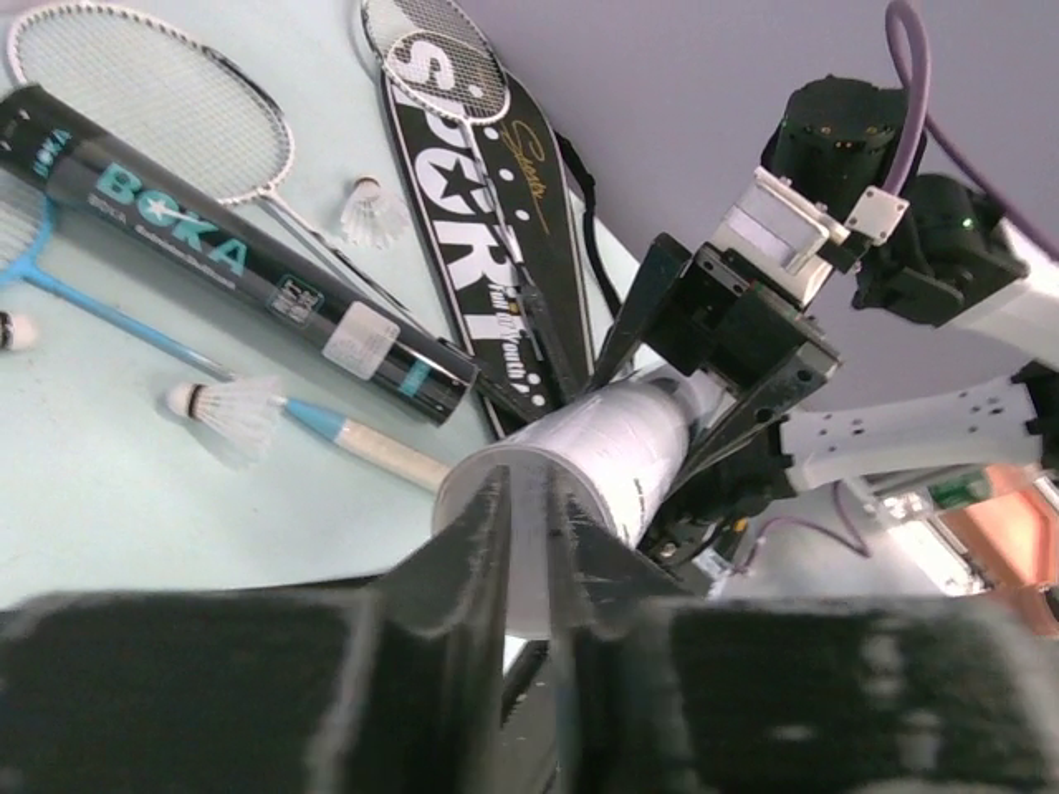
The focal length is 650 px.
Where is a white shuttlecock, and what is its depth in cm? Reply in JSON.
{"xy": [376, 219], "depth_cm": 66.3}
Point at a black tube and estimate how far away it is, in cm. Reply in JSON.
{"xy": [57, 149], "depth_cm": 45.6}
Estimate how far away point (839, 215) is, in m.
0.345
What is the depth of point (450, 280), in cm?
67.3
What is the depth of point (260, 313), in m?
0.516
